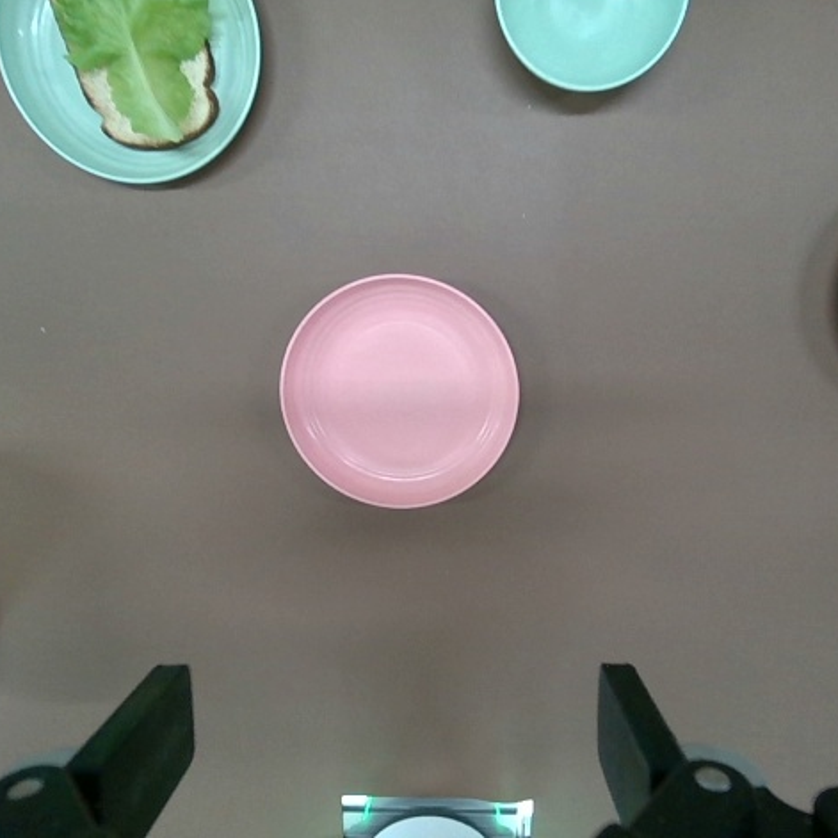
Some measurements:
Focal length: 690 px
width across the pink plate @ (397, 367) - 19.8 cm
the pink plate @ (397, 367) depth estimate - 59.1 cm
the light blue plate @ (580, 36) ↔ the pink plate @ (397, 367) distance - 29.3 cm
